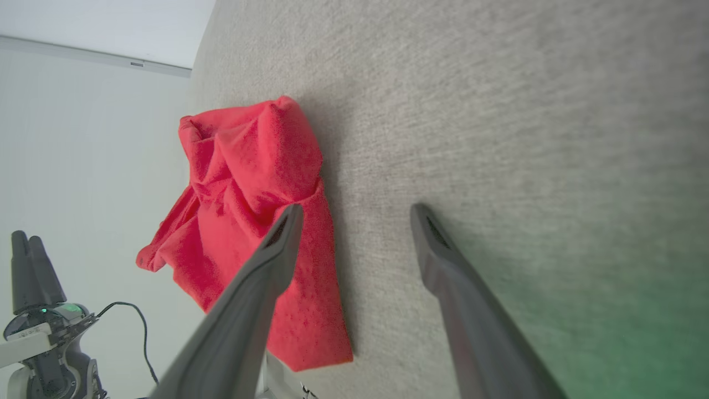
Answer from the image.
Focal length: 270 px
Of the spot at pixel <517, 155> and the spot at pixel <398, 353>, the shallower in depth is the spot at pixel <517, 155>.
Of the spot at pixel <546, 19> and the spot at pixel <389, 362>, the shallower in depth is the spot at pixel <546, 19>.
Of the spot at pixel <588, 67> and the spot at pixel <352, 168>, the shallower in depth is the spot at pixel <588, 67>.
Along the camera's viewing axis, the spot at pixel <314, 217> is 0.129 metres out.
